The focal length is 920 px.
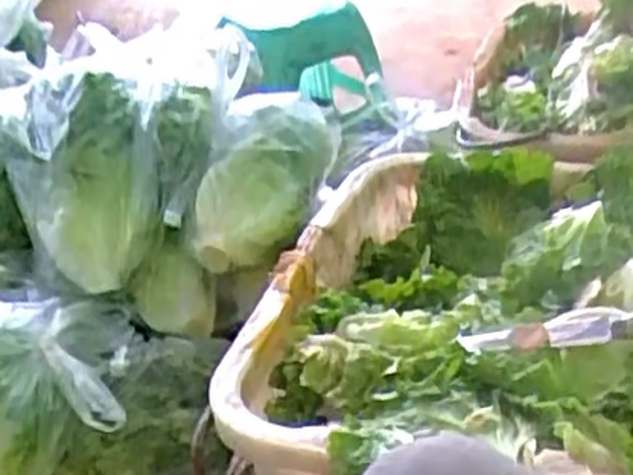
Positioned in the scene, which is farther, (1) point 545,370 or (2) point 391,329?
(2) point 391,329

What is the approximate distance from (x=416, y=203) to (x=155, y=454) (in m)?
0.363

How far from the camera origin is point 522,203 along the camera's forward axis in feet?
3.118

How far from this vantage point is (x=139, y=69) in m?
1.168

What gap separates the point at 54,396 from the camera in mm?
844

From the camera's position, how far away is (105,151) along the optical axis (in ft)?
3.087

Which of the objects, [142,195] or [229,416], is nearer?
[229,416]

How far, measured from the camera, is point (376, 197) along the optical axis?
94.6 centimetres

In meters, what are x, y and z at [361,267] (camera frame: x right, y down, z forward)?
(0.044, 0.029, 0.908)

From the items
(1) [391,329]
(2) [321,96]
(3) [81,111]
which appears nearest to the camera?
(1) [391,329]

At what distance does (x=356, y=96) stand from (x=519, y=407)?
4.397ft

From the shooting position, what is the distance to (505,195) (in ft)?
3.062

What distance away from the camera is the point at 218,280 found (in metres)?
0.919

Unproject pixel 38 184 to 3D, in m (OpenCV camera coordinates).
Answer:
(-0.268, -0.049, 0.942)

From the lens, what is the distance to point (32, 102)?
3.166ft

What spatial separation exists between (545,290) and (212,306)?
1.143 feet

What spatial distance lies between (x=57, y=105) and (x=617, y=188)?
0.539m

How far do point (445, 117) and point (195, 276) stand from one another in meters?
0.827

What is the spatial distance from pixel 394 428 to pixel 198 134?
0.467 metres

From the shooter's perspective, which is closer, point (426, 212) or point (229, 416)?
point (229, 416)

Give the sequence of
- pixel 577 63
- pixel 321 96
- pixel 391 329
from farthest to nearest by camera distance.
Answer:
pixel 321 96 > pixel 577 63 > pixel 391 329

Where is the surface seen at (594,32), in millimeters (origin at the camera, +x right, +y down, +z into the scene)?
(370, -273, 1222)

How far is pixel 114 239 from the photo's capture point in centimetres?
95.1
